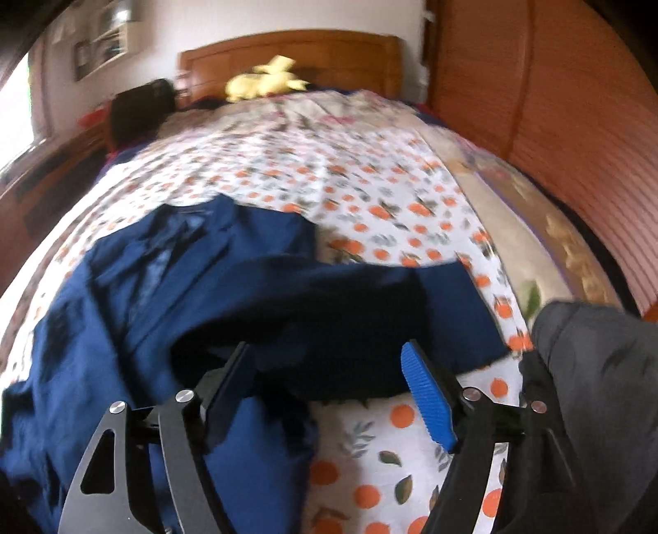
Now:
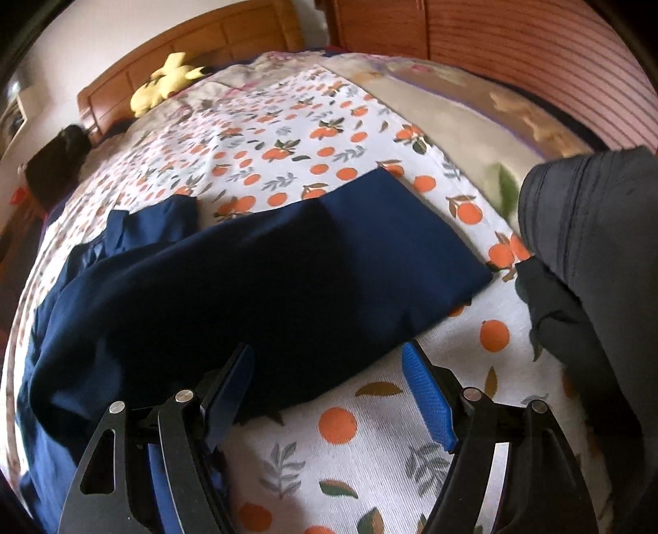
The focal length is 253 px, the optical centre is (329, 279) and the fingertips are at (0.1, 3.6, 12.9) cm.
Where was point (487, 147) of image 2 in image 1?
[531, 265]
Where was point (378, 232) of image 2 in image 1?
[449, 306]
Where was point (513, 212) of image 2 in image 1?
[531, 317]
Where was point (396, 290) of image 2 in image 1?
[452, 345]
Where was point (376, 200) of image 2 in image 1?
[452, 284]
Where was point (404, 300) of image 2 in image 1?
[453, 352]
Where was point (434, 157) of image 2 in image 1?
[494, 263]
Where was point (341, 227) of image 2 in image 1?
[428, 296]
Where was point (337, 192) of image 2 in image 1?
[429, 269]
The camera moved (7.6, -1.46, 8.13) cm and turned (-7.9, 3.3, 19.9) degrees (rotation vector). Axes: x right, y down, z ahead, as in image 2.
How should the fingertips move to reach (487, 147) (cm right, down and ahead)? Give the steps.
Same point in image 1: (531, 265)
Lens distortion: too large to triangulate
Depth ≈ 18.8 cm
Right of the camera ≈ 15.6 cm
Down from the camera ≈ -13.0 cm
From the fingertips = (right, down, depth) - fingertips = (15.6, -13.0, 18.8) - (0.1, 3.6, 12.9) = (15.5, -16.6, 5.9) cm
If I closed now, would that point be between the fingertips? no
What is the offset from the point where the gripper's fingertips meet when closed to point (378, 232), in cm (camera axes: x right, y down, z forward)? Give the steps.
Same point in image 1: (449, 306)
Lens distortion: too large to triangulate
Depth ≈ 17.2 cm
Right of the camera = (x - centre x) · depth / focal length = (378 - 329) · 17.2 / 253 = 3.3 cm
Down from the camera = (y - centre y) · depth / focal length = (232 - 279) · 17.2 / 253 = -3.2 cm
From the fingertips = (right, down, depth) - fingertips = (3.3, -3.2, 17.2) - (0.1, 3.6, 12.9) = (3.2, -6.8, 4.3) cm
If I closed now, would that point be between the fingertips? no
